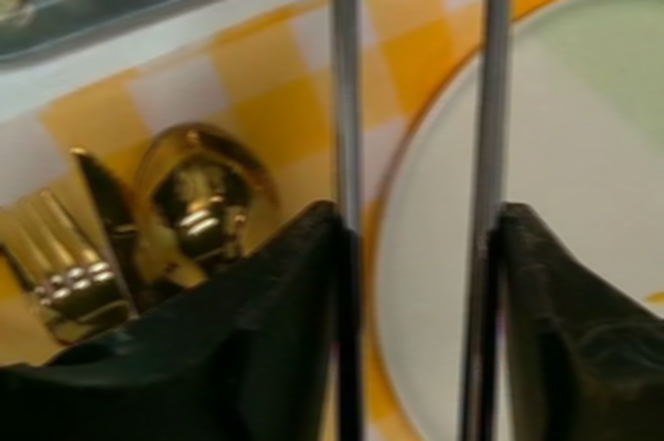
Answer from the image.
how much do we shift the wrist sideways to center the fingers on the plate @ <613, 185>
right 7.0 cm
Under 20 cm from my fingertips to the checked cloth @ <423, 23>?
yep
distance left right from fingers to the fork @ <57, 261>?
left 10.9 cm
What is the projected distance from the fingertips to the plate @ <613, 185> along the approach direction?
about 8.8 cm
